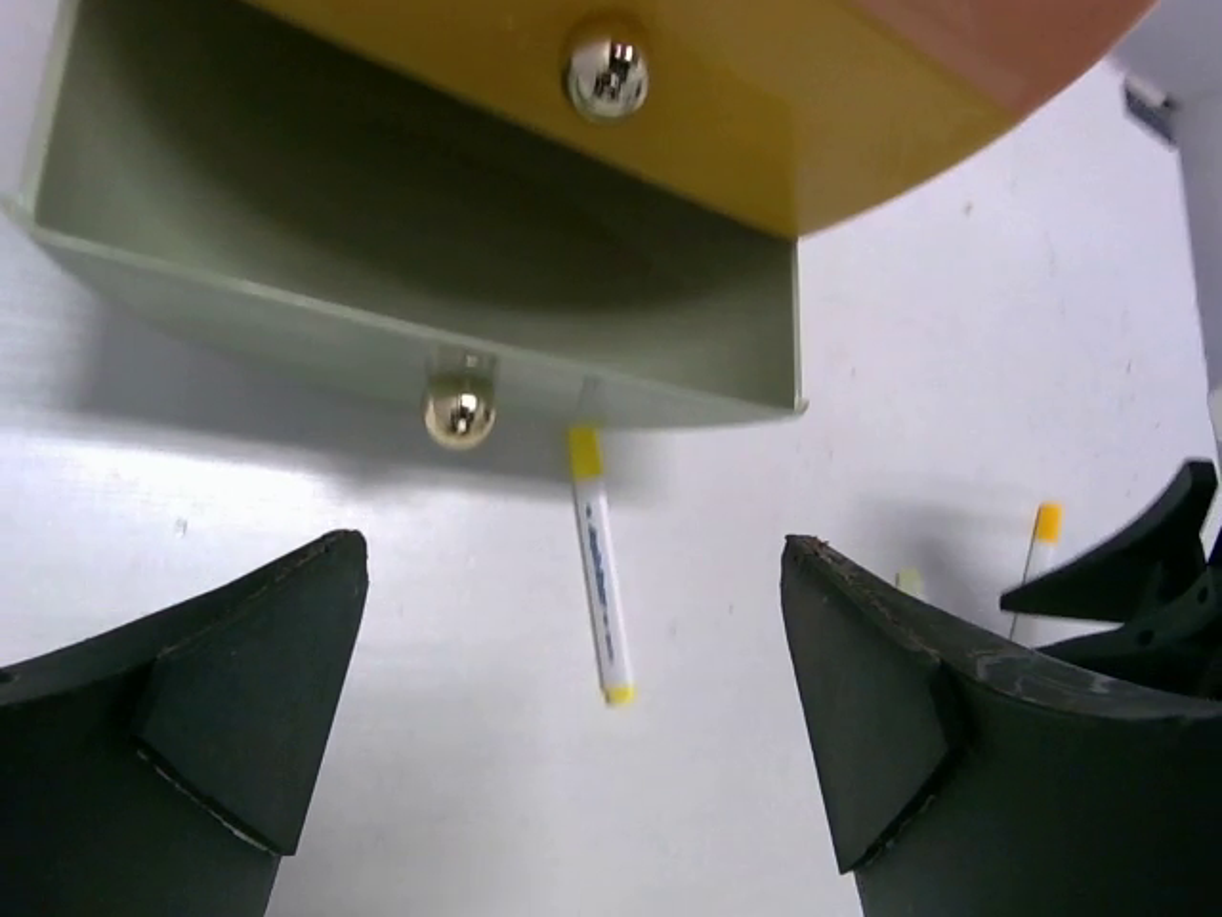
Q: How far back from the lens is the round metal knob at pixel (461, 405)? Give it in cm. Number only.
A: 22
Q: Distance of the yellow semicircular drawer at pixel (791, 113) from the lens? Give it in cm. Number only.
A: 20
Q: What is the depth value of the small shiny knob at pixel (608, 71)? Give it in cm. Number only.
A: 17
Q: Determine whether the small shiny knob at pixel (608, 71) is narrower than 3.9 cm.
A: yes
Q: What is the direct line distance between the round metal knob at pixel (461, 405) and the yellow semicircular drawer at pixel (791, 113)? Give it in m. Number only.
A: 0.12
